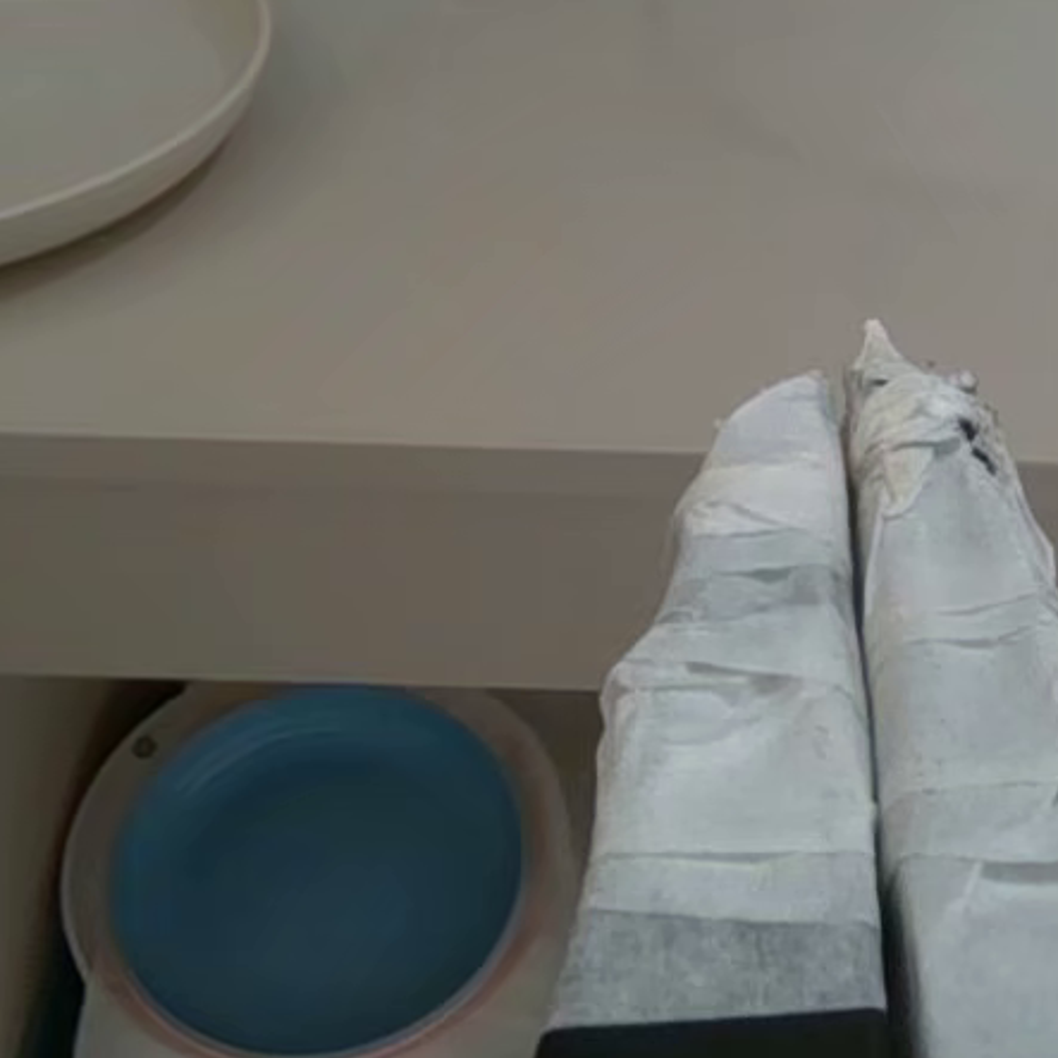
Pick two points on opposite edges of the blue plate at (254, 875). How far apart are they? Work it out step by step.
Real size ~ 18.7 cm
Edge pixels: (111, 875), (521, 875)
Apparent size = 521 - 111 = 410 px
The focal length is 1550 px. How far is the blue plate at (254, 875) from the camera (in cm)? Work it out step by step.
Distance from the camera = focal length * real size / apparent size = 1550 * 18.7 / 410 = 70.7 cm
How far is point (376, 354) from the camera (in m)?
0.367
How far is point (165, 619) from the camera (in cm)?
39.2
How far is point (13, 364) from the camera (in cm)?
35.9
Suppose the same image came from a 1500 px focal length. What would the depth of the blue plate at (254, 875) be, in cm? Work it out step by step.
Distance from the camera = focal length * real size / apparent size = 1500 * 18.7 / 410 = 68.4 cm
